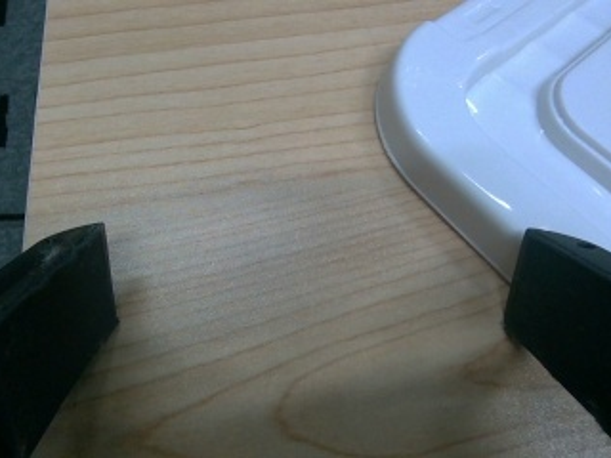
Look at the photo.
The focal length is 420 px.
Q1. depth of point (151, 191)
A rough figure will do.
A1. 11 cm

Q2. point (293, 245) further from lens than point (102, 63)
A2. nope

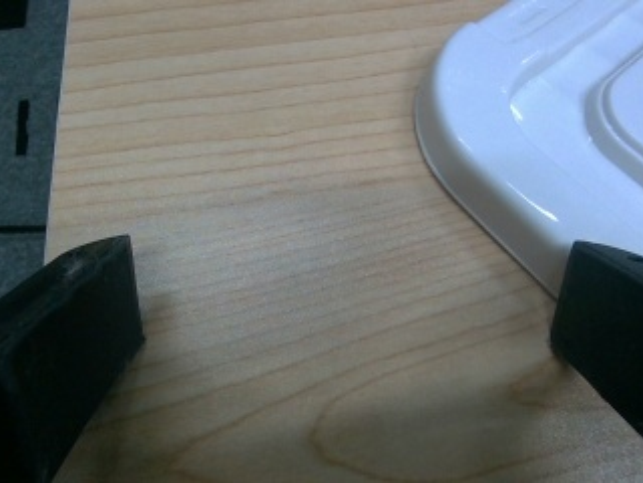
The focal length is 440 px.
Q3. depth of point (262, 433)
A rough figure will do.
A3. 9 cm

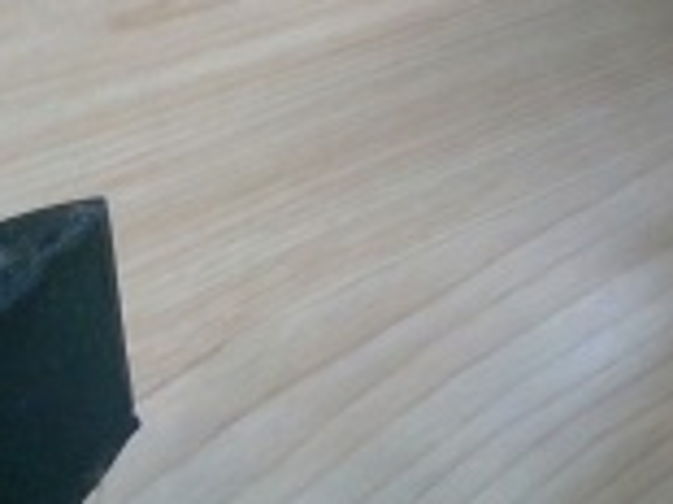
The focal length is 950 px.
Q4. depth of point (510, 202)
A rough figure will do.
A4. 19 cm

